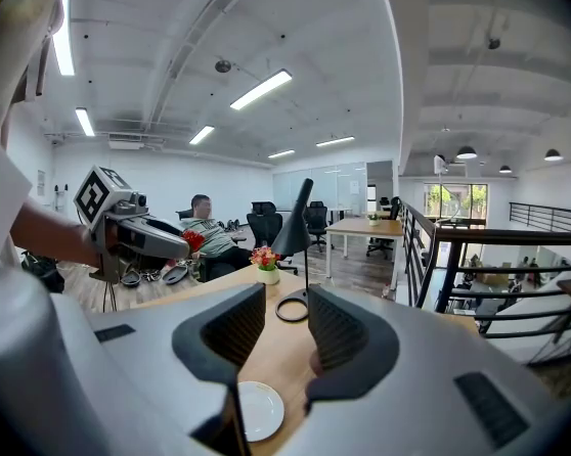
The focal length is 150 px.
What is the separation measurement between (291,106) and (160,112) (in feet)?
11.23

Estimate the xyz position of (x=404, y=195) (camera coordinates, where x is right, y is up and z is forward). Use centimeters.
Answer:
(471.7, 118.4, 509.2)

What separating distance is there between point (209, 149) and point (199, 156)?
465 mm

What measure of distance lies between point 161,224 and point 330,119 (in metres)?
5.25

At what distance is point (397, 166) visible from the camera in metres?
3.95

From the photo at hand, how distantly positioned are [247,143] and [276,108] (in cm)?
274.8

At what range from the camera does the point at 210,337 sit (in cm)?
5.9

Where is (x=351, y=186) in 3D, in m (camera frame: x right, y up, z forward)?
(2.297, 1.414, 4.969)

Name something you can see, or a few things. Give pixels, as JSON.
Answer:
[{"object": "plate", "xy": [258, 410]}]

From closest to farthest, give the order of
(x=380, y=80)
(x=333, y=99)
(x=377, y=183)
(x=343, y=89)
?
1. (x=380, y=80)
2. (x=343, y=89)
3. (x=333, y=99)
4. (x=377, y=183)

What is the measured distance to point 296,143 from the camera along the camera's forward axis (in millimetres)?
5784

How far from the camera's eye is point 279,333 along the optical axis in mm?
487

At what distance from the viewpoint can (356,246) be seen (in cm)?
340.8

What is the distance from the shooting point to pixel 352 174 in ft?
16.01

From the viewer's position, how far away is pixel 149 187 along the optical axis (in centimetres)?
382.9

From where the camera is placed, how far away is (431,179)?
4.39m

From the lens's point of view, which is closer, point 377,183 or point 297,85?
point 297,85

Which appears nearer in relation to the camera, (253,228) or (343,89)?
(253,228)
